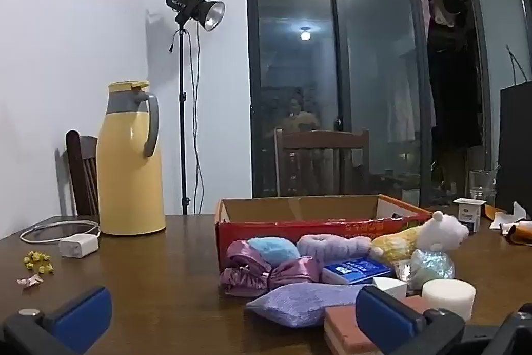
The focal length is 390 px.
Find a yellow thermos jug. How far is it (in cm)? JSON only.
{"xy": [129, 165], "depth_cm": 72.6}
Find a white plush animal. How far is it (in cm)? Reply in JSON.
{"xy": [445, 232], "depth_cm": 42.5}
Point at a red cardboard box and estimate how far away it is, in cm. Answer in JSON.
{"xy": [314, 229], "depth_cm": 52.8}
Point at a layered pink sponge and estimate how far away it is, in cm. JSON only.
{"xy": [347, 338], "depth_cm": 27.5}
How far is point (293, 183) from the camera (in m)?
1.673
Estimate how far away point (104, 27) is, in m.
1.385
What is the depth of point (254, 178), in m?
2.329
